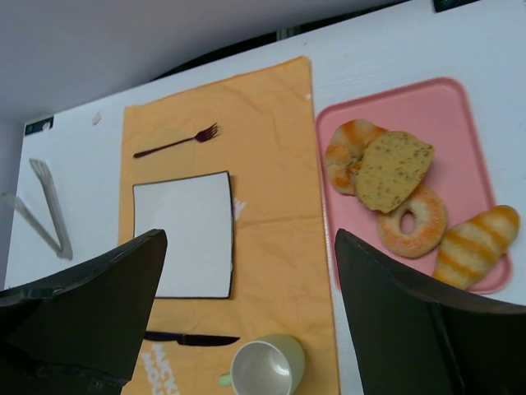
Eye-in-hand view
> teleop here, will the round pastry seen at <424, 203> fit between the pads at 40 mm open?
No
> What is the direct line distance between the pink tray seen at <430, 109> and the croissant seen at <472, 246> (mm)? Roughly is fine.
213 mm
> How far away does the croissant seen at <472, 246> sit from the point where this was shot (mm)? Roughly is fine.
385 mm
